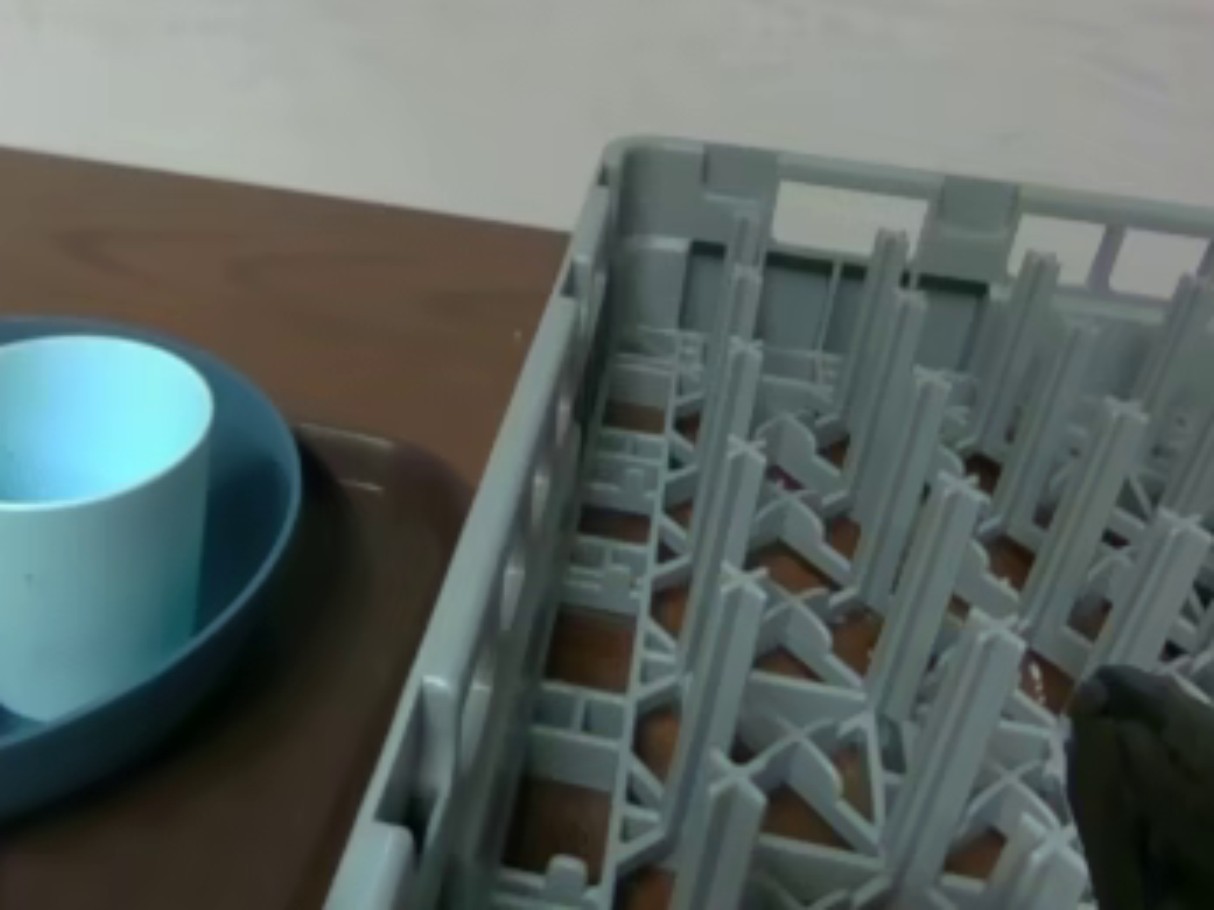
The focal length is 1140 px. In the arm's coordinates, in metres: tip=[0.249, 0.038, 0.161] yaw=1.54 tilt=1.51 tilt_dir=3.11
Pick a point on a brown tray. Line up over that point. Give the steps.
Brown tray: pixel (152, 890)
Going straight down, the gripper lands: below the picture
Gap right in the picture ~ -0.073 m
Gap up in the picture ~ 0.109 m
Picture right, in the arm's axes = (cos(yaw), sin(yaw)) = (cos(1.54), sin(1.54)) = (0.031, 1.000)
Picture up, in the arm's axes = (-sin(yaw), cos(yaw)) = (-1.000, 0.031)
Move = gap right * picture right + gap up * picture up = -0.073 * (0.031, 1.000) + 0.109 * (-1.000, 0.031) = (-0.111, -0.070) m
New position = tip + move = (0.249, 0.038) + (-0.111, -0.070) = (0.138, -0.032) m
Length of the move = sqrt((-0.111)**2 + (-0.070)**2) = 0.131 m
Lined up before moving (within 0.02 m)? 0.131 >= 0.02, so no
